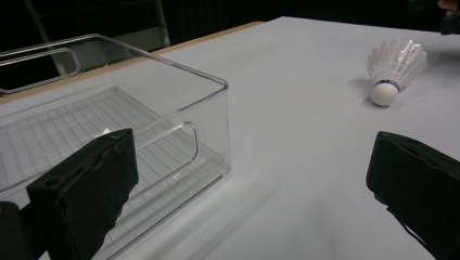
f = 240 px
Q: Is the white plastic shuttlecock's width under 3 cm?
1. Yes
2. No
A: 2
Q: How far does the white plastic shuttlecock lie from the point of view of this shot?
1. 27.2 cm
2. 16.1 cm
A: 1
